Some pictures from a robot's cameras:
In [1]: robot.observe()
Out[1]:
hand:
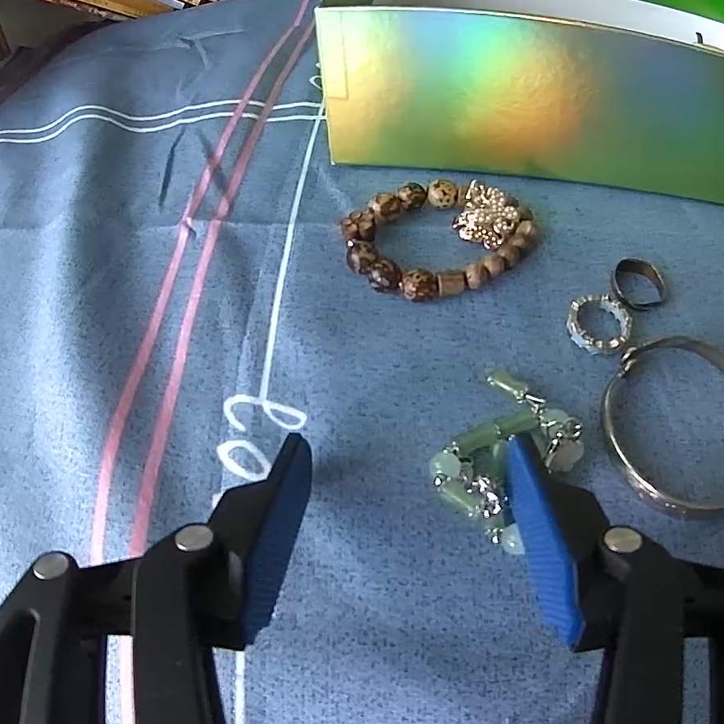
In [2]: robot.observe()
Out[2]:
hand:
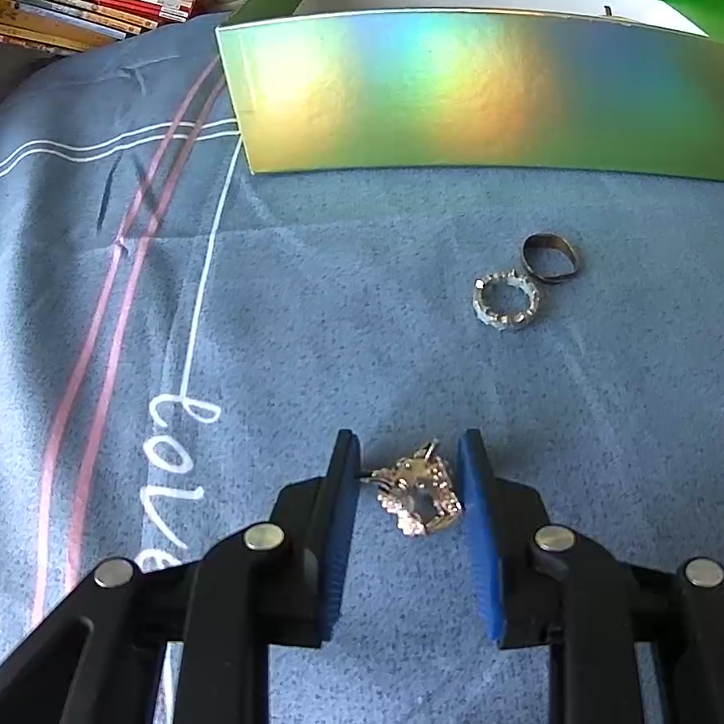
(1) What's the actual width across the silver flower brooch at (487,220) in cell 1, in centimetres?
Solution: 2.1 cm
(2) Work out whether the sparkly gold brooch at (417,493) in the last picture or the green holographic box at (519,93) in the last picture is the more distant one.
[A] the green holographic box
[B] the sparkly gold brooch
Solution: A
